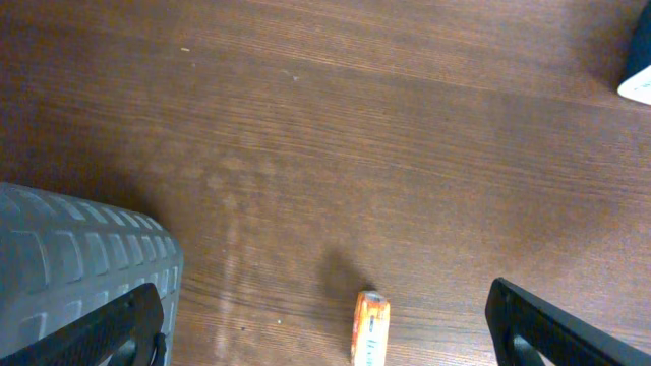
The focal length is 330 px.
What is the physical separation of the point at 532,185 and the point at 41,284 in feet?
1.313

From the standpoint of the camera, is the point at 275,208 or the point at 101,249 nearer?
the point at 101,249

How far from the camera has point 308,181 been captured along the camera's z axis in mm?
348

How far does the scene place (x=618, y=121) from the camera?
357 millimetres

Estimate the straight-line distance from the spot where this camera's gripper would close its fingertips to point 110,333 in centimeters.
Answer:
5.2

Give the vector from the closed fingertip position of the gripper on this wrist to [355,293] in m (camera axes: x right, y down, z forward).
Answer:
(0.031, 0.077, 0.240)

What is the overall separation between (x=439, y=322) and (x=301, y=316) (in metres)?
0.140

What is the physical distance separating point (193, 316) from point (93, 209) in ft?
0.570

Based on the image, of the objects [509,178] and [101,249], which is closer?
[101,249]

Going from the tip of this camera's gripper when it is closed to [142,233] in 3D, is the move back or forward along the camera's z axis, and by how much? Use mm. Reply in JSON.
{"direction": "forward", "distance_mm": 150}

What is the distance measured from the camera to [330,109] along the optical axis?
14.06 inches

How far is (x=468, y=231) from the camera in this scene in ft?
1.124

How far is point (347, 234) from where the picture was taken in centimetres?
34.2

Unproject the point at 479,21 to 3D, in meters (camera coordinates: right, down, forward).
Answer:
(0.173, -0.183, 0.369)

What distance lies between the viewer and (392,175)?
0.349 meters

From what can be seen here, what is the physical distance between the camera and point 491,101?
1.177 feet

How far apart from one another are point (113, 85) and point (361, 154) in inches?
11.08

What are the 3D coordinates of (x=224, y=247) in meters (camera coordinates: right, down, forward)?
(-0.105, 0.066, 0.339)

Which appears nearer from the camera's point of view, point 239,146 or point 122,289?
point 122,289

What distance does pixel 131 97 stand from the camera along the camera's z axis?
358 mm

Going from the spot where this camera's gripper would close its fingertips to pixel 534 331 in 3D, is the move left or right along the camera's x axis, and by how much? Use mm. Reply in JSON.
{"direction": "right", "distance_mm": 49}

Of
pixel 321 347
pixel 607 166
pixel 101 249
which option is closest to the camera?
pixel 101 249

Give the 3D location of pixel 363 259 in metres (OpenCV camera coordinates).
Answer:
(0.038, 0.078, 0.339)

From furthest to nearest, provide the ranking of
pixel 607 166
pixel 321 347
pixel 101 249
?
pixel 607 166, pixel 321 347, pixel 101 249

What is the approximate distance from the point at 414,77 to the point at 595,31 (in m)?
0.215

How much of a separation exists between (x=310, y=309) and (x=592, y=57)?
1.358 ft

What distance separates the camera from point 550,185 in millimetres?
348
